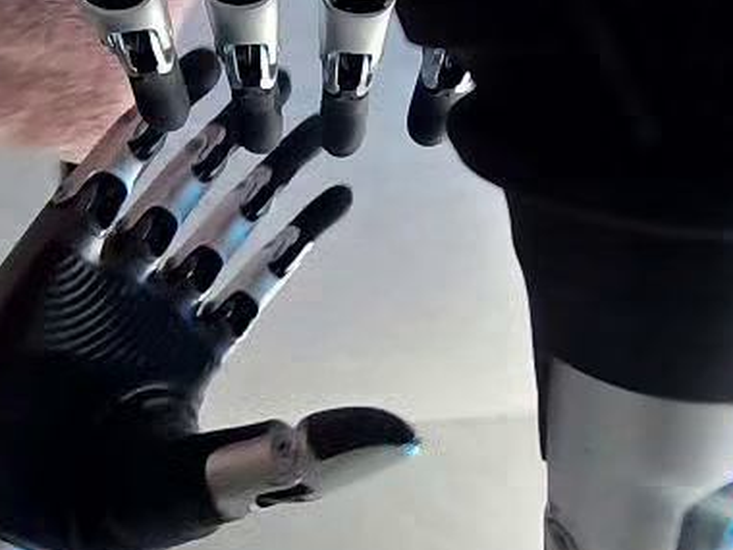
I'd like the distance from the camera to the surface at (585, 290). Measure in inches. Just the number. 2.9
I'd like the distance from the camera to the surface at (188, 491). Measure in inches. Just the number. 6.6
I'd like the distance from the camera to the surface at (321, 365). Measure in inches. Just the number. 29.4
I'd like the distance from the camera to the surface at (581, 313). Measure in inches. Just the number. 3.0
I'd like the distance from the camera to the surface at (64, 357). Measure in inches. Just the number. 6.9
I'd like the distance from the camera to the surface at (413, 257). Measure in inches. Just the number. 23.3
